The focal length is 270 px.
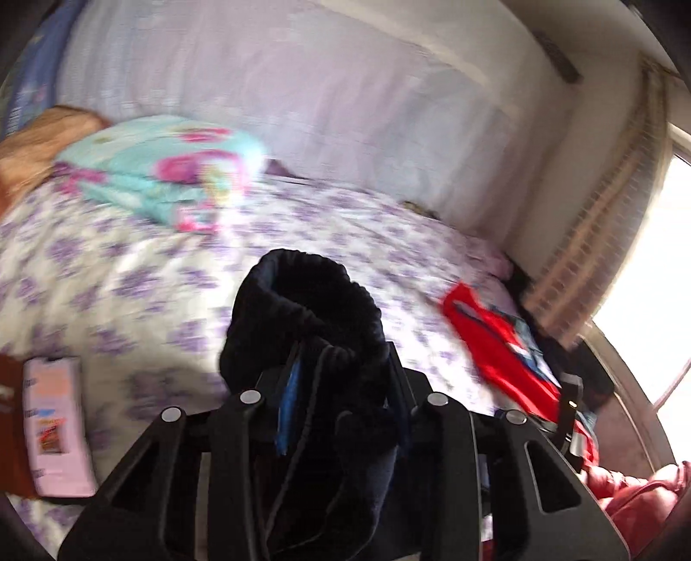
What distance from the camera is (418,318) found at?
55.6 centimetres

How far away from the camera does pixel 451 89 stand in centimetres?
64.1

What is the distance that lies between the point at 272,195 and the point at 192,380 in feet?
1.864

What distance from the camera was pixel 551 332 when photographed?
70.0cm

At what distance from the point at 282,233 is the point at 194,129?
0.371 m

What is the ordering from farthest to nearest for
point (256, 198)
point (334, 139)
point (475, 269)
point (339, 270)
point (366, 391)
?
point (475, 269) > point (334, 139) > point (256, 198) > point (339, 270) > point (366, 391)

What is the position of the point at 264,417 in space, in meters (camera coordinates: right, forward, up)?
(-0.023, 0.069, -0.039)

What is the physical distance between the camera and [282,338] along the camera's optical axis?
4.78 inches

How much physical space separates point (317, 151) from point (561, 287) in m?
0.904

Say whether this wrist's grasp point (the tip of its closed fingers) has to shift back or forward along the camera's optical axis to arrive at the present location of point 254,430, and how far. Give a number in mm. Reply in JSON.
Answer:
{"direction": "back", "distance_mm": 67}

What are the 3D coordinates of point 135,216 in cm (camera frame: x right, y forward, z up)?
(-36.1, 34.6, 11.6)

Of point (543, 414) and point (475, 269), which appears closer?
point (543, 414)

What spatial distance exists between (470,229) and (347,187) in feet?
1.720

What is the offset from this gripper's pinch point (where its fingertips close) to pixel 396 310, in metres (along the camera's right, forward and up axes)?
(0.108, 0.403, -0.021)

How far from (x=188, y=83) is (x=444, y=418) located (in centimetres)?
89.4

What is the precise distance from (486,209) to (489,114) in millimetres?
380

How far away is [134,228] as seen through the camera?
32.7 cm

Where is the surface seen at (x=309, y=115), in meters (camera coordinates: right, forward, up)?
(-0.099, 0.667, 0.496)

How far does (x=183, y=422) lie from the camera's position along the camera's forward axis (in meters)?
0.061

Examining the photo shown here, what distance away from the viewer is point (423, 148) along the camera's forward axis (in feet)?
2.425

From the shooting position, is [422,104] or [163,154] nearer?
[163,154]

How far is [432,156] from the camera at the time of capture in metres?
0.755

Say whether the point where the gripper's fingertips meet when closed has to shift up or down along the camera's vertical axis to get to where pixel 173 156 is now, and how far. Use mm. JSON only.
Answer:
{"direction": "up", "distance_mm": 260}

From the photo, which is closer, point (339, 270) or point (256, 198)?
point (339, 270)

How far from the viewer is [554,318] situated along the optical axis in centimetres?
68.3

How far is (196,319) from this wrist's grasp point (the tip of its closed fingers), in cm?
22.8

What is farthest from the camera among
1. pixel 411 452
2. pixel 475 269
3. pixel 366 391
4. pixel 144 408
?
pixel 475 269
